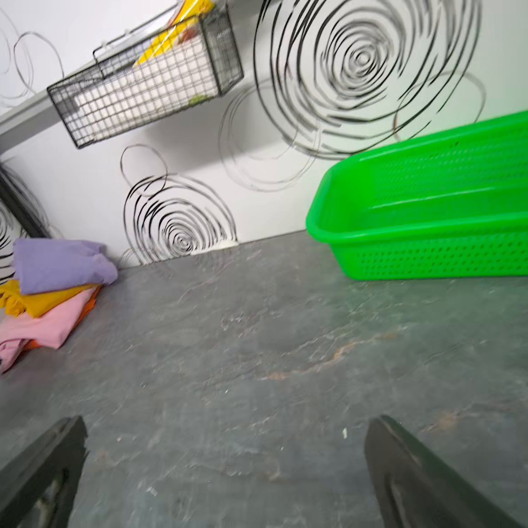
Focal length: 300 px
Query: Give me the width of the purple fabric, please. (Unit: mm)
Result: 122 mm
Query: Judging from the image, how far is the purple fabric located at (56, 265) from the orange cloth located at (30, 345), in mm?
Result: 170 mm
